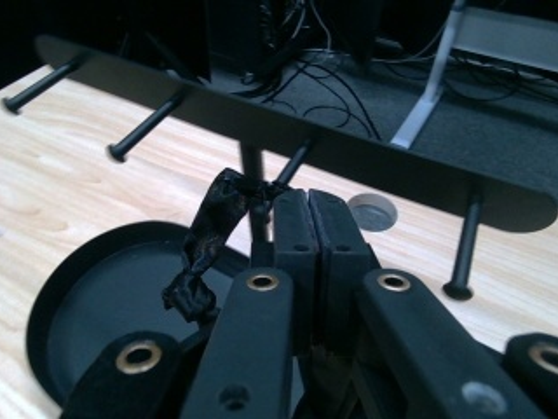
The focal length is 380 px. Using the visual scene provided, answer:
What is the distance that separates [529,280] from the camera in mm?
317

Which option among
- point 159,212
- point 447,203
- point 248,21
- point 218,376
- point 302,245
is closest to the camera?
point 218,376

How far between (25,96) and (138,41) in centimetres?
141.0

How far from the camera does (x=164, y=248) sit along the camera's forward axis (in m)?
0.343

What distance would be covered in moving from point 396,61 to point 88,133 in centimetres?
164.5

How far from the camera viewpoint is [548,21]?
4.017ft

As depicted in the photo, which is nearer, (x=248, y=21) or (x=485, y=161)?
(x=485, y=161)

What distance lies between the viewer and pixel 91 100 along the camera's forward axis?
514 mm

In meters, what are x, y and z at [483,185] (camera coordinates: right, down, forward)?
(0.071, -0.008, 0.131)

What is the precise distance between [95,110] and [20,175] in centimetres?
13.0

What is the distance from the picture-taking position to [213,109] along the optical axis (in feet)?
0.544

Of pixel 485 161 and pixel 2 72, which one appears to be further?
pixel 485 161

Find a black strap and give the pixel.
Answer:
[203, 254]

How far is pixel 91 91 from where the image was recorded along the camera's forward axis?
1.739ft

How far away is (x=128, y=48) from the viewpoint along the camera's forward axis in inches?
54.62

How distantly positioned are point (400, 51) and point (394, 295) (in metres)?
2.019

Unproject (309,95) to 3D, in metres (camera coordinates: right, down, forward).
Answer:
(0.132, -0.495, 1.644)

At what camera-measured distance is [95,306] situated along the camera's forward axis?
0.308m
